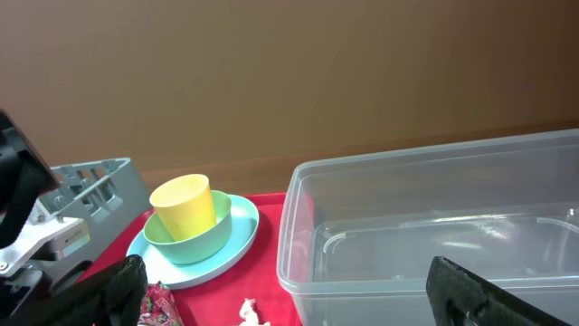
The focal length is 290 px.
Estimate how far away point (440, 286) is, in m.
0.087
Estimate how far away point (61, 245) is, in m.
0.351
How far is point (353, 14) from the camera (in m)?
0.506
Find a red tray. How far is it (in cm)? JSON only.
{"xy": [210, 302], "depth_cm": 31.7}
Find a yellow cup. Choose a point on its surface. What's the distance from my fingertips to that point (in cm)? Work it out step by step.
Where the fingertips would meet: pixel (286, 269), depth ≈ 9.5 cm
Yellow cup: pixel (182, 200), depth ≈ 35.0 cm
Ahead = object depth − fingertip depth = 35.0 − 9.5 = 25.5 cm
Right of the fingertips ≈ -12.5 cm
Down from the fingertips ≈ 1.1 cm
Straight-line distance = √(ahead² + right² + down²) = √(25.5² + (-12.5)² + 1.1²) = 28.4 cm
